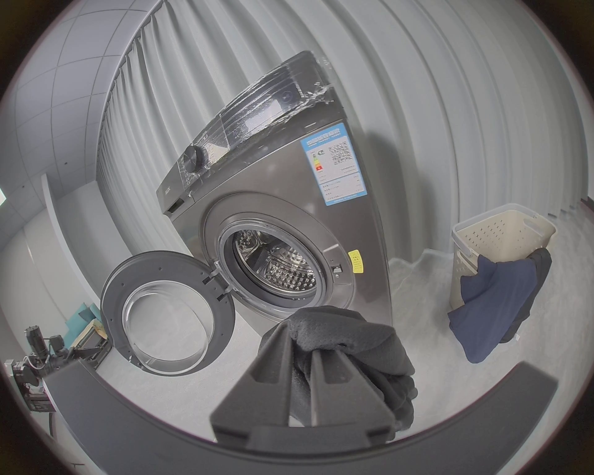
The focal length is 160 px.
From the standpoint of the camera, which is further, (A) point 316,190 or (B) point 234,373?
(B) point 234,373

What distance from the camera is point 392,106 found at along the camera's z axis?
0.494 metres

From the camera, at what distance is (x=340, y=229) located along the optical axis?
0.273 metres

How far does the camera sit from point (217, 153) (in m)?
0.264

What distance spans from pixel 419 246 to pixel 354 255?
0.745 m

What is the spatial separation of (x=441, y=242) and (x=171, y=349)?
4.298 feet

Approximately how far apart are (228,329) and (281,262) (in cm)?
35.9

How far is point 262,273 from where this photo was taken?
0.608 metres

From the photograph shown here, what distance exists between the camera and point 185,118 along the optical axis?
0.752 meters

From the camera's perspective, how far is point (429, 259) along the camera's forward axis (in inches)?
29.98

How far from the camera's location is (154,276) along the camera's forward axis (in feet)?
1.194

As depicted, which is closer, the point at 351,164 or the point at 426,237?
the point at 351,164

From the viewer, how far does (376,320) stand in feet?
1.196

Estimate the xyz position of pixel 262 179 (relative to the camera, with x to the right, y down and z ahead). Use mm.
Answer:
(-62, -102, 272)

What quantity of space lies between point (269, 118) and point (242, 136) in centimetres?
5.8

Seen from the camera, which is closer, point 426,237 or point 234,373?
point 234,373

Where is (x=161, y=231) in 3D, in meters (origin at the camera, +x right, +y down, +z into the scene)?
(-1.568, -0.072, 1.503)

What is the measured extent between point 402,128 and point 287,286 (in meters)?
0.826

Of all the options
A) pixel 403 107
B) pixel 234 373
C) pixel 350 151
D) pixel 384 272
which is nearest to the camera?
pixel 350 151

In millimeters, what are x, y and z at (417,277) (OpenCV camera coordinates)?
(623, 211, 708)

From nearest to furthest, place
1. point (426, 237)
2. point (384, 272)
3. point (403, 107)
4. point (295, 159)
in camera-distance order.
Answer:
point (295, 159)
point (384, 272)
point (403, 107)
point (426, 237)

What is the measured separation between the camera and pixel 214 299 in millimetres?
476

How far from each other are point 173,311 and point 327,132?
594mm
